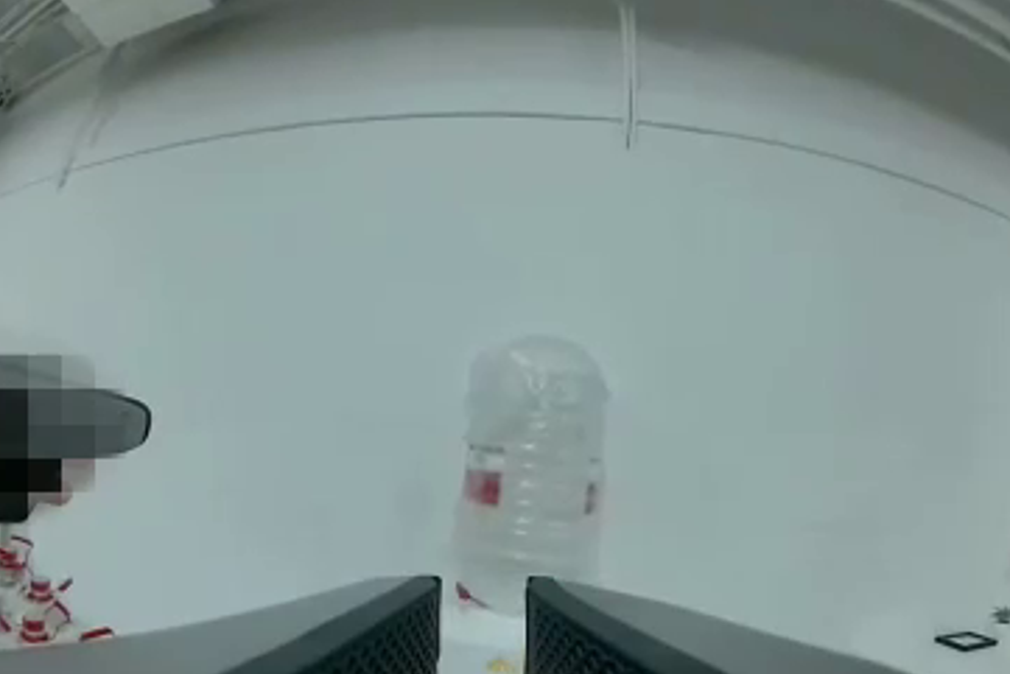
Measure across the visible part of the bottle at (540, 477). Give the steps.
Real span ≈ 22.8 cm
Edge pixels: (464, 472), (601, 482)
Span in pixels = √((601 - 464)² + (482 - 472)²) = 137 px
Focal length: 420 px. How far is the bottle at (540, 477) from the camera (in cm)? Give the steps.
Depth = focal length · real span / span in pixels = 420 · 22.8 / 137 = 69.9 cm
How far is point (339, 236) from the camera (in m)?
1.112
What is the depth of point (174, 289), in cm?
119.5
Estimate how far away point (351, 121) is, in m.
1.215
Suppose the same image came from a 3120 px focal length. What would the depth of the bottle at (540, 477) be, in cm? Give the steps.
Depth = focal length · real span / span in pixels = 3120 · 22.8 / 137 = 519.2 cm
